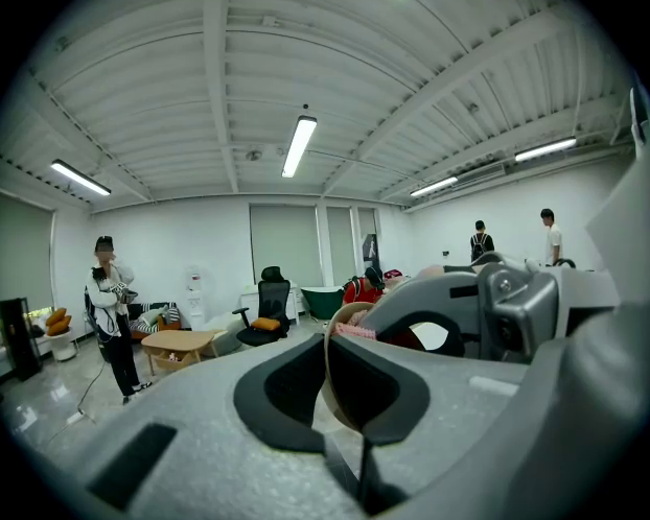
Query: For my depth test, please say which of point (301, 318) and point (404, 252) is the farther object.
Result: Point (404, 252).
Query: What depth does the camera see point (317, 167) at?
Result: 267 centimeters.
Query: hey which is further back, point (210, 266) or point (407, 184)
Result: Point (407, 184).
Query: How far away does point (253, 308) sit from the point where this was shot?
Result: 254 centimeters.
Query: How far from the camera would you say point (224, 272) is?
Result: 280 centimeters.
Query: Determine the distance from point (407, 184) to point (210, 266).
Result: 463 centimeters.
